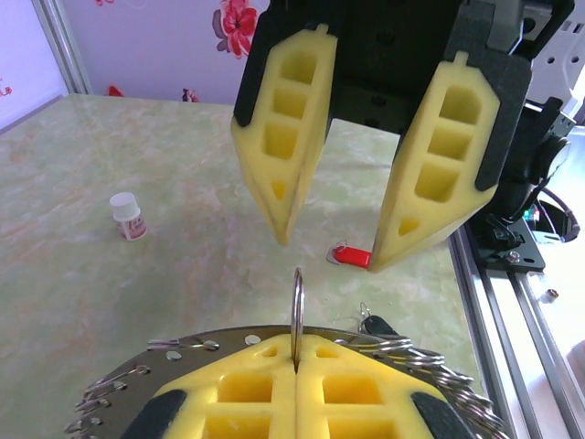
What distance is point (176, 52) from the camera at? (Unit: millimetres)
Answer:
711 millimetres
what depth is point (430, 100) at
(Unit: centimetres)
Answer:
10.4 centimetres
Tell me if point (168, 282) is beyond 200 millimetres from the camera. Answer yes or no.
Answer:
yes
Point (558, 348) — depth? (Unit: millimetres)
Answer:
317 millimetres
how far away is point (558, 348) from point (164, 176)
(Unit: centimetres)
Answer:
49.7 centimetres
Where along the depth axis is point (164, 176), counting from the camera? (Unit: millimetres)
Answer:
513 millimetres
